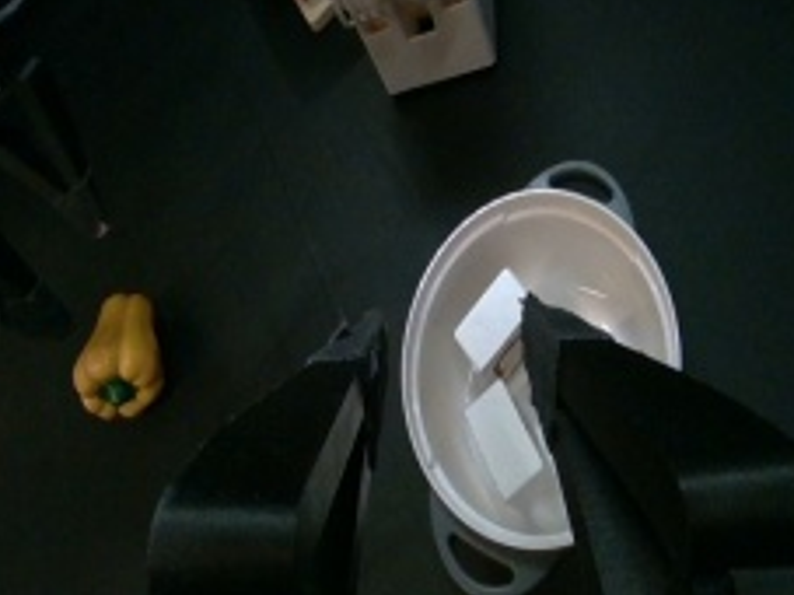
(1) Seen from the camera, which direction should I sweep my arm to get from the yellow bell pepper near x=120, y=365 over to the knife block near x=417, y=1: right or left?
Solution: right
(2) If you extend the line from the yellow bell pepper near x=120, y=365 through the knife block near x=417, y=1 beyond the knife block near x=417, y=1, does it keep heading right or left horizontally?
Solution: right
